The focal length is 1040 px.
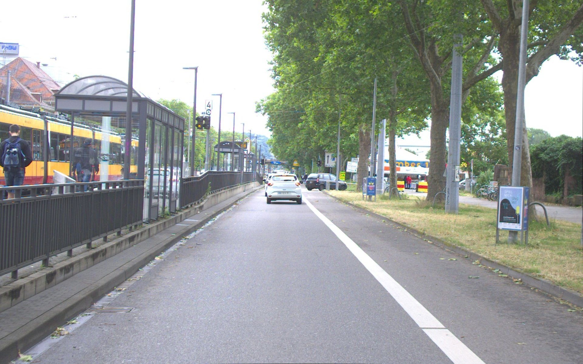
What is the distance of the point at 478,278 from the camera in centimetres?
1559

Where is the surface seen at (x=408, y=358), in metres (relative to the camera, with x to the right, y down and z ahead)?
(1.00, 1.51, 8.74)

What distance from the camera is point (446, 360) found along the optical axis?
8.57m

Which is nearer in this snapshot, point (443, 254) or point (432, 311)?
point (432, 311)

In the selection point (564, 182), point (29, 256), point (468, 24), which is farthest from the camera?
point (564, 182)

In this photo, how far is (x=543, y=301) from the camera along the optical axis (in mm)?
12816

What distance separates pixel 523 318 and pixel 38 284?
5204 millimetres

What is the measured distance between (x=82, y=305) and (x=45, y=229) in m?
1.27

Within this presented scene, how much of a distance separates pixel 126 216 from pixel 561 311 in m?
8.33

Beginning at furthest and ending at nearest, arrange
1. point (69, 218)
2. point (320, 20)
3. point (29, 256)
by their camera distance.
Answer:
1. point (320, 20)
2. point (69, 218)
3. point (29, 256)

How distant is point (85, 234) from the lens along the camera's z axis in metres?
14.0

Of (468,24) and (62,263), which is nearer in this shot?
(62,263)

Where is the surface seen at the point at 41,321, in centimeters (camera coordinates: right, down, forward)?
(-229, 132, 963)

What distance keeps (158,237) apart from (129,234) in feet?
9.65

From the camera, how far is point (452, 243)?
2160cm

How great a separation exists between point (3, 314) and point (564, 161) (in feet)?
173

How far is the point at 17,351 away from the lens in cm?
826

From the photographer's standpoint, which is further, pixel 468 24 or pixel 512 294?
pixel 468 24

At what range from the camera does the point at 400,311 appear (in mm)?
11850

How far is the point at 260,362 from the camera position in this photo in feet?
28.0

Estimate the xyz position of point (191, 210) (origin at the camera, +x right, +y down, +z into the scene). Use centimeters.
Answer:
(-275, 91, 2929)

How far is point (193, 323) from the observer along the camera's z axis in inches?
423

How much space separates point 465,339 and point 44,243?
4867 mm
